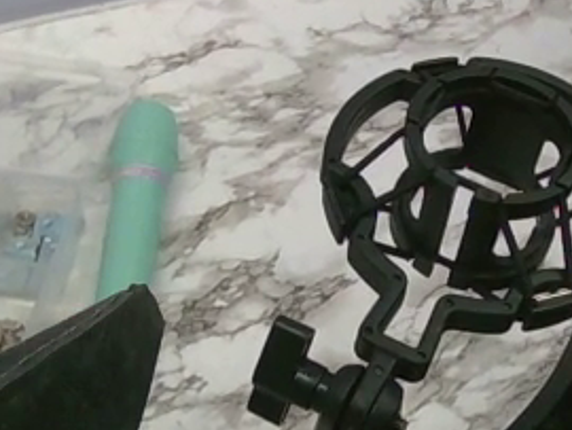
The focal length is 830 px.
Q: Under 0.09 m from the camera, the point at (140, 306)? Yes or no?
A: No.
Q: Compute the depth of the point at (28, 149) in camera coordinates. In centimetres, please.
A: It's 63.1 cm away.
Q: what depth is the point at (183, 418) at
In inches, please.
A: It's roughly 20.0 in from the lens.
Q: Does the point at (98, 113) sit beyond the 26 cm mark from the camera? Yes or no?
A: Yes.
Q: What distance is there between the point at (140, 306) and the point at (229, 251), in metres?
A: About 0.432 m apart.
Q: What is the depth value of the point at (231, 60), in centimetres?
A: About 70.3 cm from the camera.
